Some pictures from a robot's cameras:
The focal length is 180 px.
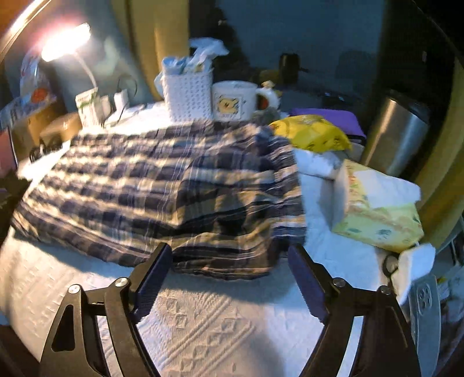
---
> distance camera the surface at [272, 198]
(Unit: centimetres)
15.8 cm
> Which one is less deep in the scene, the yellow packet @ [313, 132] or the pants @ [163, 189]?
the pants
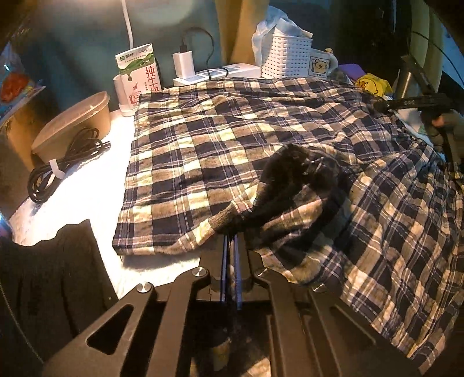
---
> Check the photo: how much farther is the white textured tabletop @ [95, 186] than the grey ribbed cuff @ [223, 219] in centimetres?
4.3 cm
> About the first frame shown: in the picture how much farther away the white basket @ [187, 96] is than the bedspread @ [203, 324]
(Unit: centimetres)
19.0 cm
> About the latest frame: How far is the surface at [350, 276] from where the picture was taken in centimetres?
10.1 cm
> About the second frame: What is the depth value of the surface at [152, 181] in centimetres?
16.2 cm
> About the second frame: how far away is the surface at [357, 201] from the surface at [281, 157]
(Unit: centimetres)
9.3 cm
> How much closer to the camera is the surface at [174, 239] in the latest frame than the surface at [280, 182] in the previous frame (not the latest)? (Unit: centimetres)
3.8 cm
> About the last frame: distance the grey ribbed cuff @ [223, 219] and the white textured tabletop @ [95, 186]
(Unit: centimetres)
15.8 cm
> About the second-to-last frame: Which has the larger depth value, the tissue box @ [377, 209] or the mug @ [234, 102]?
the mug
